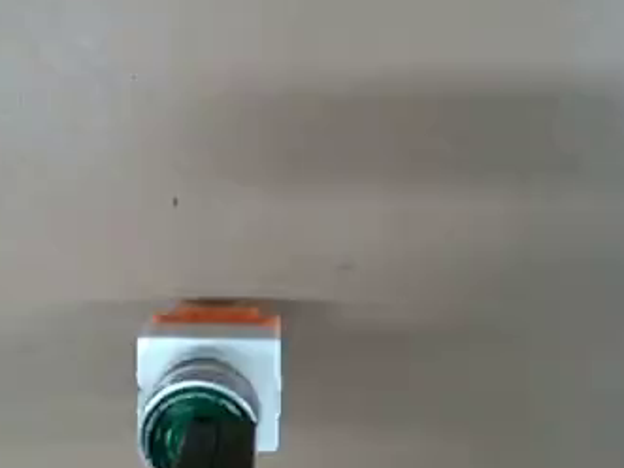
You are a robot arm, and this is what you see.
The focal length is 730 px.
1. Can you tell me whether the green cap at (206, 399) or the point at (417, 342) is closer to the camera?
the green cap at (206, 399)
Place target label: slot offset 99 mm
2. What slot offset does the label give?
The label gives a slot offset of 99 mm.
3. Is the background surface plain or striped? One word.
Plain
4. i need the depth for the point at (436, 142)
~218 mm
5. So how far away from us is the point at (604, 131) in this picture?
~220 mm
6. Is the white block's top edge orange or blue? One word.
Orange
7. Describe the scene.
A white block with an orange part and a round green piece sits near the bottom of the view, against a plain greyish-beige surface. A dark object overlaps the green piece at the bottom edge. Soft shadows fall across the surface, which has a few small dark specks.
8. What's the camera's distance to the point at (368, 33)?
~210 mm
